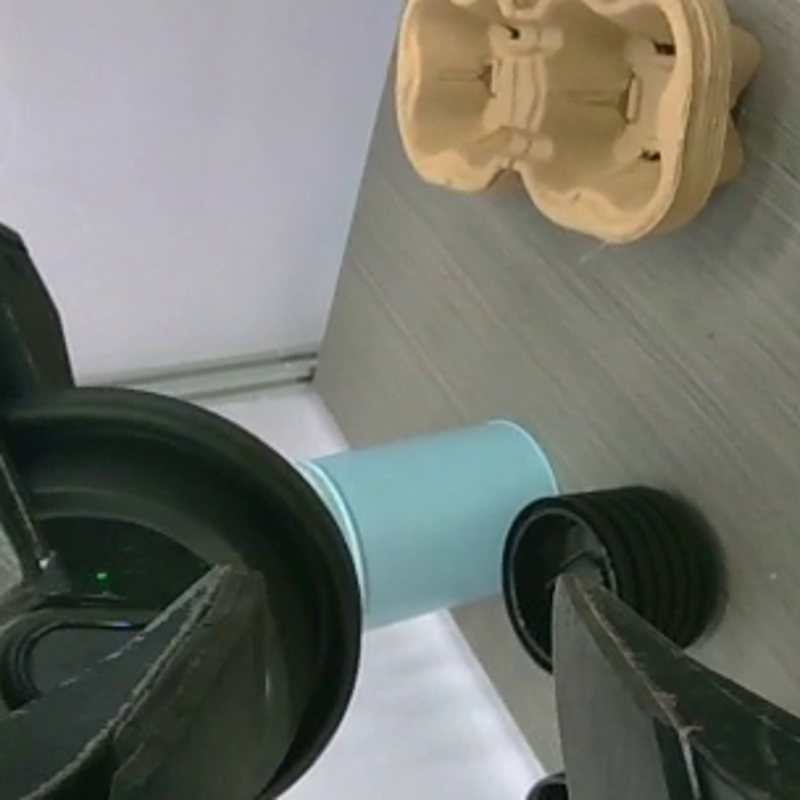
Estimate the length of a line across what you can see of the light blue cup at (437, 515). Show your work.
Physical size ≈ 10.0 cm
Edge pixels: (418, 438), (460, 604)
Size in the image = √((460 − 418)² + (604 − 438)²) = 171 px
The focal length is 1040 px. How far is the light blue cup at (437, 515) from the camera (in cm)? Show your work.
Depth = focal length × physical size ÷ size in the image = 1040 × 10.0 ÷ 171 = 60.8 cm
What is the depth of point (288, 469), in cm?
18.0
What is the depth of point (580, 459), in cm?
59.4
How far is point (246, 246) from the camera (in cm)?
81.2
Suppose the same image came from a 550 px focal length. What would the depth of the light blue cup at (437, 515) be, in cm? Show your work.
Depth = focal length × physical size ÷ size in the image = 550 × 10.0 ÷ 171 = 32.2 cm
